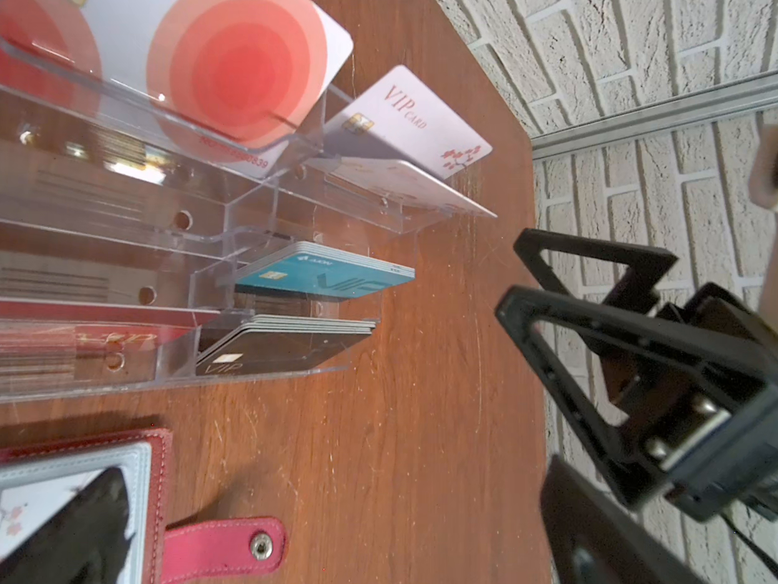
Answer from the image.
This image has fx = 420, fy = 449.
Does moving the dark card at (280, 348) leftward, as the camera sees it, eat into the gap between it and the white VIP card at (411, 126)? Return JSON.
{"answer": "no"}

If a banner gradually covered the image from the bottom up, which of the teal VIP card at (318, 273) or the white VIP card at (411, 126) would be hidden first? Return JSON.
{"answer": "the teal VIP card"}

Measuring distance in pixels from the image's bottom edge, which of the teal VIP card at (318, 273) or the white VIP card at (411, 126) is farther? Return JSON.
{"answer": "the white VIP card"}

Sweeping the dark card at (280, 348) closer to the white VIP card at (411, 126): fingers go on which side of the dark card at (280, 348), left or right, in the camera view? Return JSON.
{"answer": "left"}

